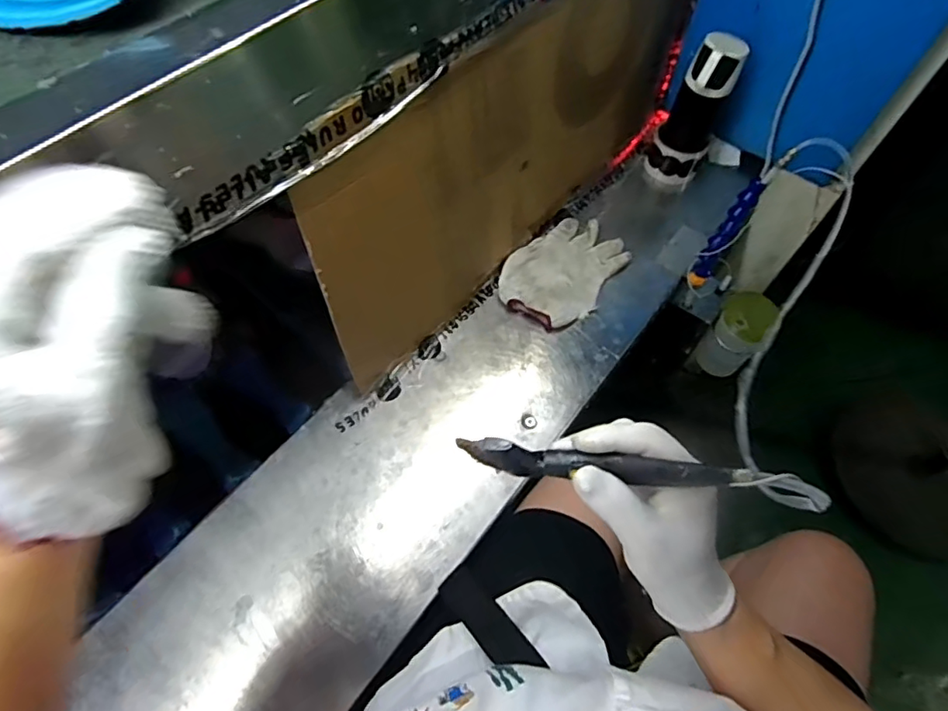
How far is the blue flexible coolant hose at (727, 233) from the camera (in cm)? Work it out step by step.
Opposite edges: (762, 180), (690, 287)
Real size across the line of sight ≈ 16.5 cm
Size in the image = √((762 − 690)² + (287 − 180)²) = 129 px
Focal length ≈ 560 px
Depth = focal length × real size ÷ size in the image = 560 × 16.5 ÷ 129 = 71.6 cm
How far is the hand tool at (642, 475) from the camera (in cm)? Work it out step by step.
Opposite edges: (465, 451), (828, 496)
Real size across the line of sight ≈ 20.1 cm
Size in the image = √((828 − 465)² + (496 − 451)²) = 366 px
Depth = focal length × real size ÷ size in the image = 560 × 20.1 ÷ 366 = 30.8 cm
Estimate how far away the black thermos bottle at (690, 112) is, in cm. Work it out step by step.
Opposite edges: (734, 36), (658, 189)
Real size across the line of sight ≈ 24.8 cm
Size in the image = √((734 − 658)² + (189 − 36)²) = 171 px
Depth = focal length × real size ÷ size in the image = 560 × 24.8 ÷ 171 = 81.2 cm
